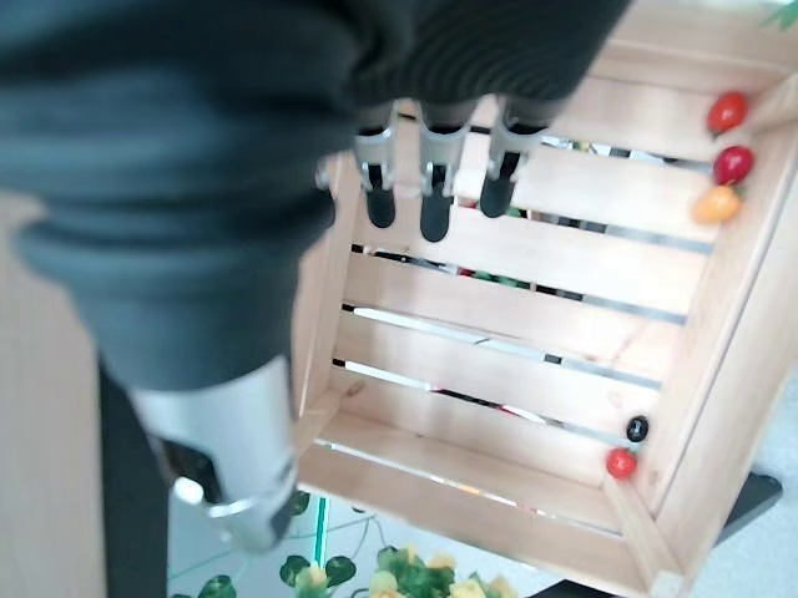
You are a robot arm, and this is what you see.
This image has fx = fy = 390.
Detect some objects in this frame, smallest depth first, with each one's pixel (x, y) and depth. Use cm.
1. red cherry tomato: [728, 111]; 27.4 cm
2. red cherry tomato: [621, 464]; 35.2 cm

